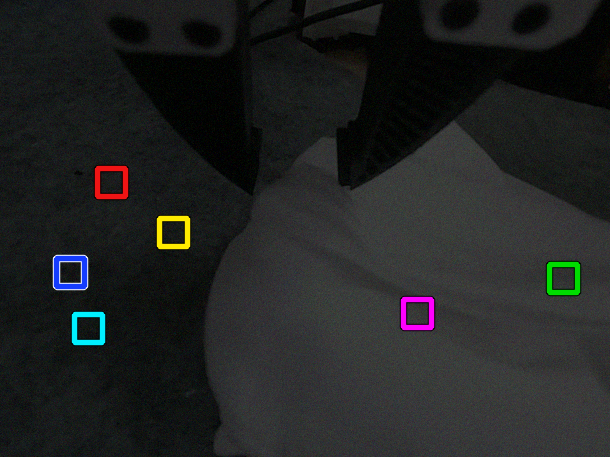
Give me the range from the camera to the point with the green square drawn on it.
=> ~15 cm.
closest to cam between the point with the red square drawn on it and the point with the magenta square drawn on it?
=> The point with the magenta square drawn on it.
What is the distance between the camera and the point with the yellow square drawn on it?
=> ~15 cm.
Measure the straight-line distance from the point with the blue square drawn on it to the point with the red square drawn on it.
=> ~4 cm.
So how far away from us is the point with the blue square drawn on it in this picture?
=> ~14 cm.
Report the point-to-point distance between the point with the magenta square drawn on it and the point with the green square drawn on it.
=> ~6 cm.
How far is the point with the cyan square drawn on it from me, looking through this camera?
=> ~13 cm.
